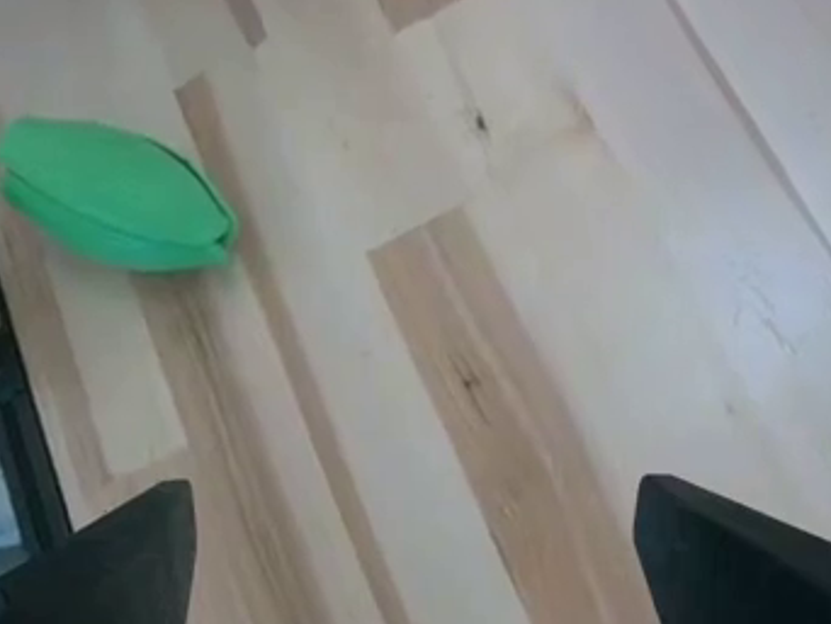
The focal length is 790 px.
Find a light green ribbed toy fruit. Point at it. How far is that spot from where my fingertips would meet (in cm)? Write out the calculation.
Where the fingertips would meet: pixel (419, 506), depth ≈ 10.9 cm
Light green ribbed toy fruit: pixel (100, 183), depth ≈ 27.2 cm
Ahead = object depth − fingertip depth = 27.2 − 10.9 = 16.3 cm
Right of the fingertips ≈ -9.4 cm
Down from the fingertips ≈ -8.4 cm
Distance = √(ahead² + right² + down²) = √(16.3² + (-9.4)² + (-8.4)²) = 20.6 cm
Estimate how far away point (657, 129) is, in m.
0.26
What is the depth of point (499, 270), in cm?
26.9
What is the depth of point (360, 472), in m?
0.27
